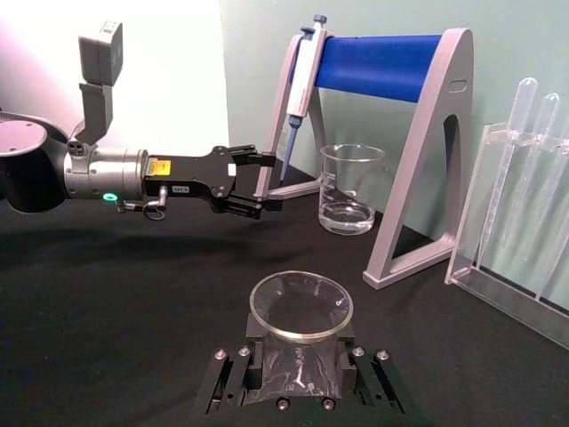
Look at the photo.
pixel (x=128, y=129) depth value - 38.3 inches
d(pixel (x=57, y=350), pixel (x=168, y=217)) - 10.8 inches
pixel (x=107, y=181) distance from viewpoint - 14.0 inches
